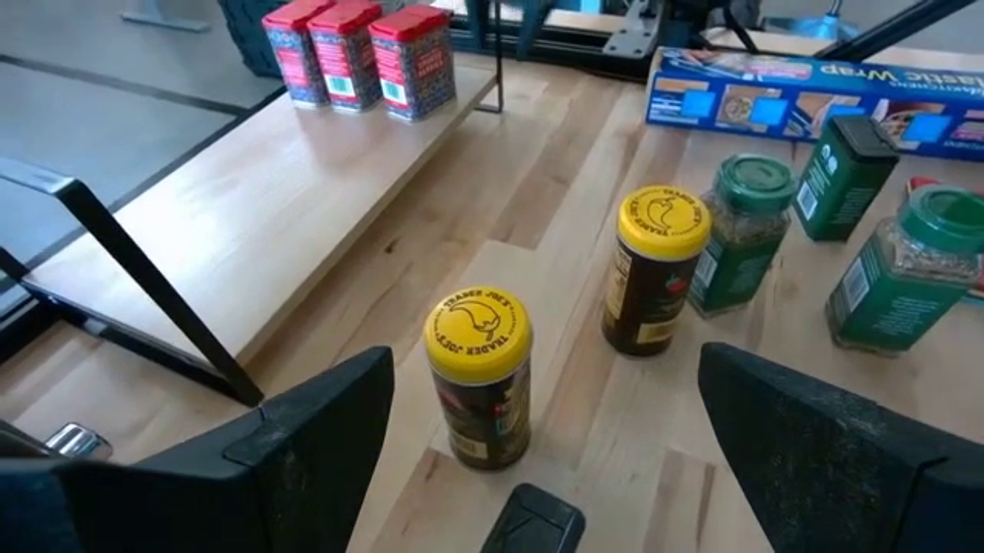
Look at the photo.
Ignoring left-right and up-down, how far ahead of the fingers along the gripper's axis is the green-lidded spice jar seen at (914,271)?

162 millimetres.

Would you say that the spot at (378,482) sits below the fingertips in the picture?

Yes.

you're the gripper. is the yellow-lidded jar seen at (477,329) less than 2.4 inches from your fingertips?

No.

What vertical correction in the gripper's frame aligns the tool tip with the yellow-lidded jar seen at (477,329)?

Down: 39 millimetres.

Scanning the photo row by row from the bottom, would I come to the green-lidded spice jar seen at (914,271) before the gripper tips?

No.

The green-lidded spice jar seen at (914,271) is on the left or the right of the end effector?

Right.

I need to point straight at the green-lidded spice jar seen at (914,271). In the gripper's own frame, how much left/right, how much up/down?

Right: 220 millimetres and down: 32 millimetres.

